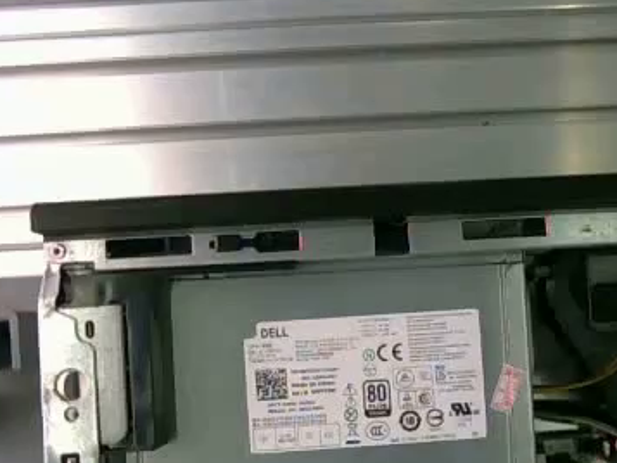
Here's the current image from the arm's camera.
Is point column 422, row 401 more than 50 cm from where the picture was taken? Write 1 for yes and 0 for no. 0
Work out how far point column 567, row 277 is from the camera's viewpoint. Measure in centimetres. Its depth is about 36.7 cm.
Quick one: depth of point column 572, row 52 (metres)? I'd estimate 0.393 m.
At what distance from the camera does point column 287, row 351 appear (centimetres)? 22.0 cm.
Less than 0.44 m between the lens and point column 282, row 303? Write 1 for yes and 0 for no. 1
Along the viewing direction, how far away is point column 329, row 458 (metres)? The depth is 0.216 m.
